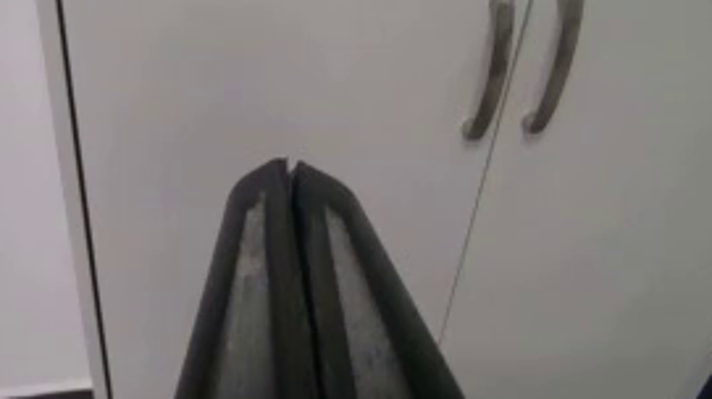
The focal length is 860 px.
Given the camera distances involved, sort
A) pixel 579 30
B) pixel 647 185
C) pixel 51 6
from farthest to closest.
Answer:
pixel 647 185 > pixel 579 30 > pixel 51 6

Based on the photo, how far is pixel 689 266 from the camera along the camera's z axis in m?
0.683

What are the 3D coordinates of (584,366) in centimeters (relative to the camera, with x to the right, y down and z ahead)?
(18.2, 13.6, 73.6)

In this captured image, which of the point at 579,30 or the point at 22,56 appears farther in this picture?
the point at 22,56

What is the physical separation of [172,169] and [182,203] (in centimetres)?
2.6

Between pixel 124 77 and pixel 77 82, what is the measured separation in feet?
0.079

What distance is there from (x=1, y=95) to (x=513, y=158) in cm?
45.0

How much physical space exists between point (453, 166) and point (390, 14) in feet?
0.399

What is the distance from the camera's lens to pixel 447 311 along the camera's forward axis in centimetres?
63.8

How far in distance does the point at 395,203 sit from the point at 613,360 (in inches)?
11.60

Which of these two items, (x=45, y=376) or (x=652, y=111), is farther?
(x=45, y=376)

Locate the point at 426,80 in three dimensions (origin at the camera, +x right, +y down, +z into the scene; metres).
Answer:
(0.037, -0.067, 0.497)

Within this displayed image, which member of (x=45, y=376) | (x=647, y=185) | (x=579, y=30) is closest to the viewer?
(x=579, y=30)

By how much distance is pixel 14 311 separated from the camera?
89.7 cm

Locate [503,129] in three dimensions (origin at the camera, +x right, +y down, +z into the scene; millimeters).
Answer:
(85, -42, 538)

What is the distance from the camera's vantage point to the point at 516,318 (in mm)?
668

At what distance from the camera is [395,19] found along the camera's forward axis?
46.4 cm

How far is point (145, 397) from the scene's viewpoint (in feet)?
1.960

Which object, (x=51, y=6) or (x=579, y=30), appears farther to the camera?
(x=579, y=30)

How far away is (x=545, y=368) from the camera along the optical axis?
0.725 meters

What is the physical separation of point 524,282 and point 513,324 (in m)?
0.047

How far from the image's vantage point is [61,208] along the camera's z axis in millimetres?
825

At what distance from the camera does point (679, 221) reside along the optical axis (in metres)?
0.646
